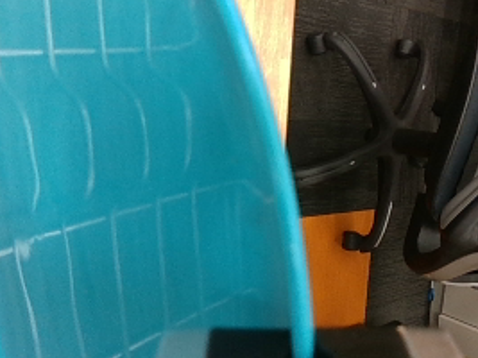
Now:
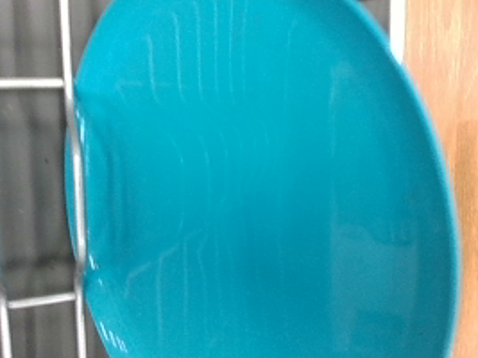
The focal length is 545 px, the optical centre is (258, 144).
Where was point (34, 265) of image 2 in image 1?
out of view
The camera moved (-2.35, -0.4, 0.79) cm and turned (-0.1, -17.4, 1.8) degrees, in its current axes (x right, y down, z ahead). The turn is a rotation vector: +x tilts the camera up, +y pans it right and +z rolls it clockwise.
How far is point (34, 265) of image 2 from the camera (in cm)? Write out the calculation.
Match in image 1: out of view, so can't triangulate
Depth by eye ~ 24.7 cm
